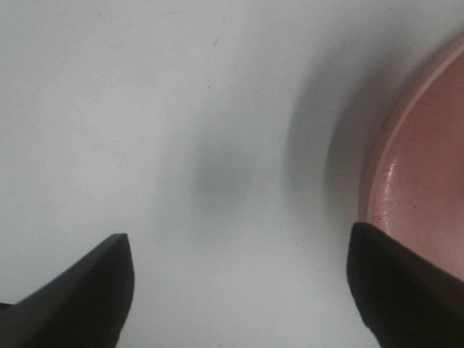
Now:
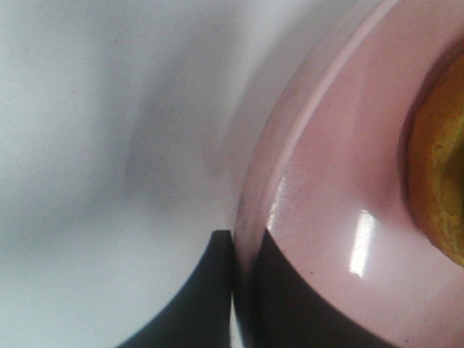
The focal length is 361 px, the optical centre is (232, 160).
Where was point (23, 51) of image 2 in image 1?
[233, 71]
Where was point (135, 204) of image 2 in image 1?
[286, 178]
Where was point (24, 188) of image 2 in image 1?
[221, 155]
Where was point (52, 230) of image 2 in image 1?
[233, 186]
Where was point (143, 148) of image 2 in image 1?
[296, 139]
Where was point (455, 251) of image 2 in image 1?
out of view
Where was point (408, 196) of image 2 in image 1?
out of view
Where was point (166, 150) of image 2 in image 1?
[312, 142]
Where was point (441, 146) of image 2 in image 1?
out of view
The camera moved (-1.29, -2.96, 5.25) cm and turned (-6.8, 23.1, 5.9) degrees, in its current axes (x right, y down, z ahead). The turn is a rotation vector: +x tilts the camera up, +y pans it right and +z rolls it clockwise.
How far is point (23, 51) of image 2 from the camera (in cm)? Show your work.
Same point in image 1: (233, 71)
Lens distortion: small
Corrected for the turn = (233, 71) rotated by (6.8, -23.1, -5.9) degrees = (63, 21)
Disparity in x = 63 - 23 = 40 px
Pixels from centre = 63 - 232 = -169 px
Depth = (focal length * move right - pixels from centre * move ahead) / disparity = (361 * (-1.29) - (-169) * 5.25) / 40 = (-465.69 - (-887.25)) / 40 = 421.56 / 40 = 10.5 cm
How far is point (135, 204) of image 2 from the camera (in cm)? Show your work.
Same point in image 1: (286, 178)
Lens distortion: small
Corrected for the turn = (286, 178) rotated by (6.8, -23.1, -5.9) degrees = (137, 136)
Disparity in y = 136 - 204 = -68 px
Pixels from centre = 136 - 160 = -24 px
Depth = (focal length * move down - pixels from centre * move ahead) / disparity = (361 * (-2.96) - (-24) * 5.25) / (-68) = (-1068.56 - (-126)) / (-68) = -942.56 / (-68) = 13.9 cm
